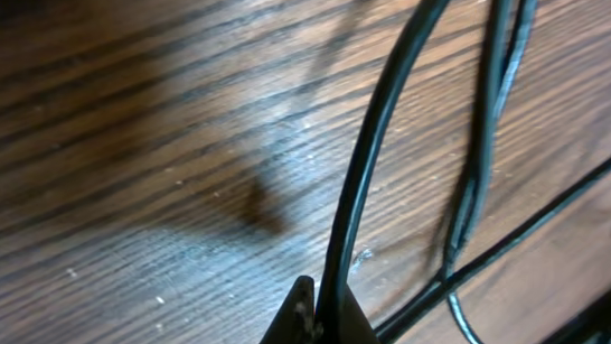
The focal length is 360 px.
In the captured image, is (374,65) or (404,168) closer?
(374,65)

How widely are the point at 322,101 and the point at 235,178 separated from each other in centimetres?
2.7

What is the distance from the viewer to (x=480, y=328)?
22.0cm

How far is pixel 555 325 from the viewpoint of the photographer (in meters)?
0.304

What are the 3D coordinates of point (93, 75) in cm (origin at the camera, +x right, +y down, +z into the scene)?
(-3.6, -1.6, 6.3)

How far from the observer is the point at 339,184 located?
102 millimetres

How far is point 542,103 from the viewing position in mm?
122

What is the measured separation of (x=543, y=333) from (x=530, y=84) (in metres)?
0.280

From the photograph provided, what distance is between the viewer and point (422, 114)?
100mm

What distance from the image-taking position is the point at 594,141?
6.07 inches

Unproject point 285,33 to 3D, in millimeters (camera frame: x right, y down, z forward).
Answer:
(-4, -28, 73)

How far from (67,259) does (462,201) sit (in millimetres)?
120

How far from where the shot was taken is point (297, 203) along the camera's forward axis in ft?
0.324

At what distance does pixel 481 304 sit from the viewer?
199 mm

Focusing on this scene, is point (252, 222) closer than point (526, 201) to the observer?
Yes

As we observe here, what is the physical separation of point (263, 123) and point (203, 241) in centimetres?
3.4

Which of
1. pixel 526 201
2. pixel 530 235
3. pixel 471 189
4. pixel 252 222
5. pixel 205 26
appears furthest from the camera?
pixel 530 235

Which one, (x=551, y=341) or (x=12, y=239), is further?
(x=551, y=341)

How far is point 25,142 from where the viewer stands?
0.065 meters

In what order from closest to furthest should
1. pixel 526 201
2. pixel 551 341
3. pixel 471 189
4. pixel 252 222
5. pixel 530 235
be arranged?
pixel 252 222
pixel 471 189
pixel 526 201
pixel 530 235
pixel 551 341

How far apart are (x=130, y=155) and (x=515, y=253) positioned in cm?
18.6

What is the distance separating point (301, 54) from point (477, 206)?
9.6 cm

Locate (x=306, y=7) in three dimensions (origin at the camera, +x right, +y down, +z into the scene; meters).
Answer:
(0.000, -0.032, 0.071)
